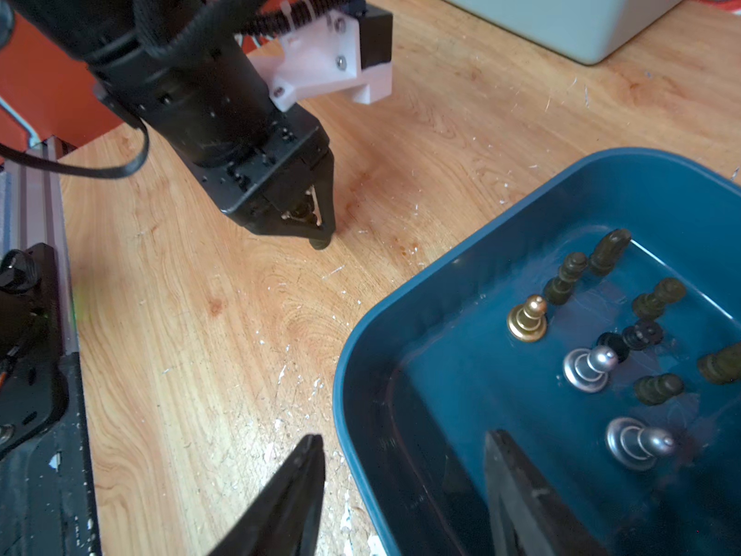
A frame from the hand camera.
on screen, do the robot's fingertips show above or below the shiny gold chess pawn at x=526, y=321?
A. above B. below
B

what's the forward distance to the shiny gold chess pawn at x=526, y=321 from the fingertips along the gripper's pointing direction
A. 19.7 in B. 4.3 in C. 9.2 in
B

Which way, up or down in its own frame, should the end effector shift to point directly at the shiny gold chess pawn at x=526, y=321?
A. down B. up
A

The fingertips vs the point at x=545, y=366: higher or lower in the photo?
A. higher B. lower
B

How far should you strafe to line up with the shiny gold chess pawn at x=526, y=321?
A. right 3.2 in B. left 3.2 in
A

